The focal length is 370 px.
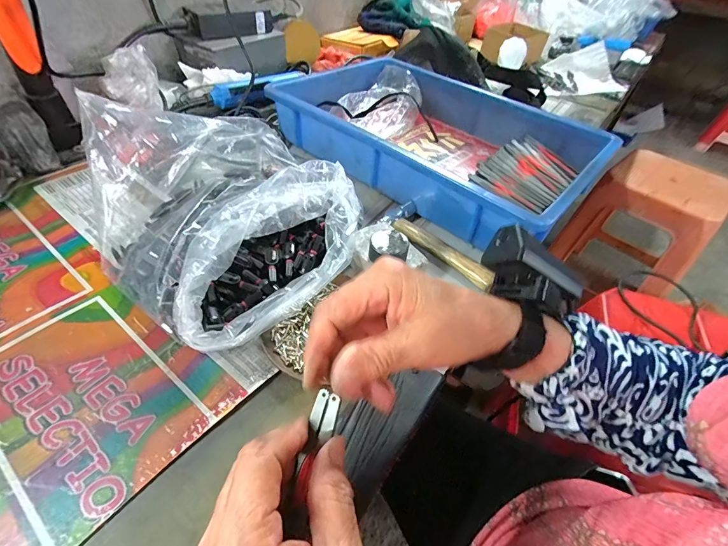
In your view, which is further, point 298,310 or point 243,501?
point 298,310

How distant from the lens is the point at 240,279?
1.120 feet

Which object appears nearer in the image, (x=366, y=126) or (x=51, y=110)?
(x=51, y=110)

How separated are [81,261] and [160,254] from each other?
0.094 m

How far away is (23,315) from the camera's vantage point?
31.9 centimetres

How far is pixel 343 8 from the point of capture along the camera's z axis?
2.882 feet

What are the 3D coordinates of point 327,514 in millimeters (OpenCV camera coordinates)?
(-16, 104, 158)

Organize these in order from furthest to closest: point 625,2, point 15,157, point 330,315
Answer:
point 625,2
point 15,157
point 330,315

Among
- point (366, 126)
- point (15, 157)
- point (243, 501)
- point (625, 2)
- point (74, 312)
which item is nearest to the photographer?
point (243, 501)

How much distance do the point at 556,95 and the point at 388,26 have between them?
42.9cm

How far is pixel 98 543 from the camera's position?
8.47 inches

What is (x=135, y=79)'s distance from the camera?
0.504m

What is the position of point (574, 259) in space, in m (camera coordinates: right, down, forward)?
(0.884, -0.057, 1.540)

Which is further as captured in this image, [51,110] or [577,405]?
[51,110]

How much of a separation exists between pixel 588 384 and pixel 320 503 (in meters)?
0.197

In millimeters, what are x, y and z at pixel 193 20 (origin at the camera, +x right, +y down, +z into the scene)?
(-267, -395, 574)

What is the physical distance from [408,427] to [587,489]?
22.0cm

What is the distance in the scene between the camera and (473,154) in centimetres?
60.7

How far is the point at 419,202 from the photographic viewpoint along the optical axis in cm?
45.6

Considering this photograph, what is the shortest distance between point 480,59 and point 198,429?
91.2 centimetres

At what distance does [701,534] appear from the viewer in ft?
0.609

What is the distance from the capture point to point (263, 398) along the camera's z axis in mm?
284

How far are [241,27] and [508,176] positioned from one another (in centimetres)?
49.7
